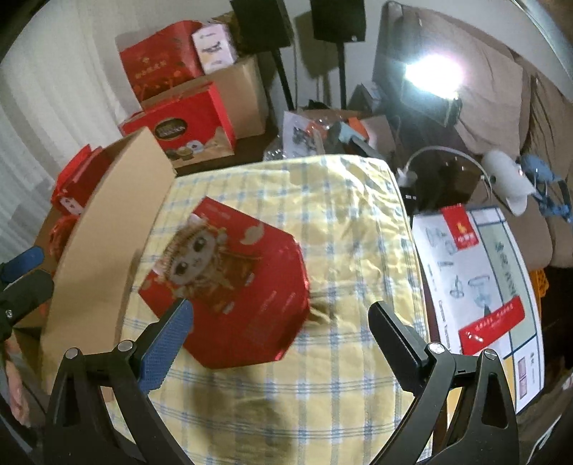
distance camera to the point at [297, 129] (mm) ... 600
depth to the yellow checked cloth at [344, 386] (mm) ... 156
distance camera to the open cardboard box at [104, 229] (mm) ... 204
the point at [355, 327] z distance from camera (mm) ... 184
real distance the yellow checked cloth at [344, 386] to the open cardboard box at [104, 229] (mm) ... 308
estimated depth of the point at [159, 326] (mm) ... 78
